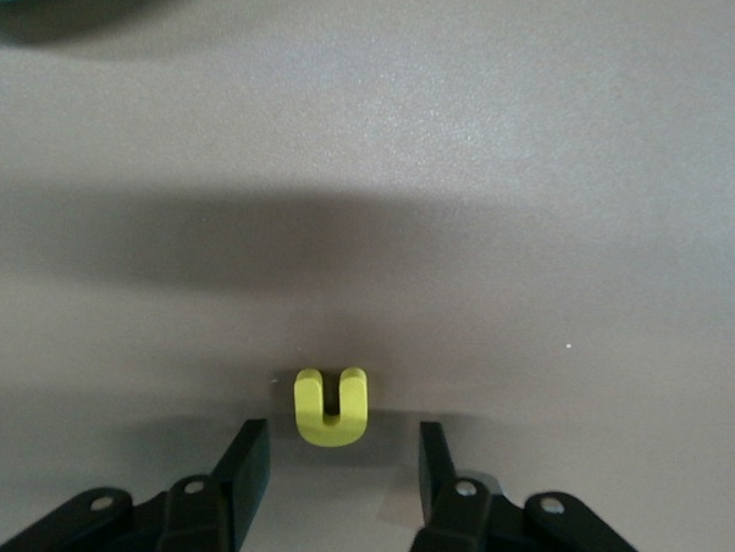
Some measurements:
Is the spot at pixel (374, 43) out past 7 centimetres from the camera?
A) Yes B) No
A
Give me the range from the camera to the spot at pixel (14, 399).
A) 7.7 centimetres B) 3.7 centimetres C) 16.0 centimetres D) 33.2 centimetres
C
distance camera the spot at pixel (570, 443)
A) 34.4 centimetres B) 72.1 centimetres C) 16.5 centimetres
C
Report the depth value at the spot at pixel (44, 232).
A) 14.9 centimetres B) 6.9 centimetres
A
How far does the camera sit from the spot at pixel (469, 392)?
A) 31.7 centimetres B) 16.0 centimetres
B
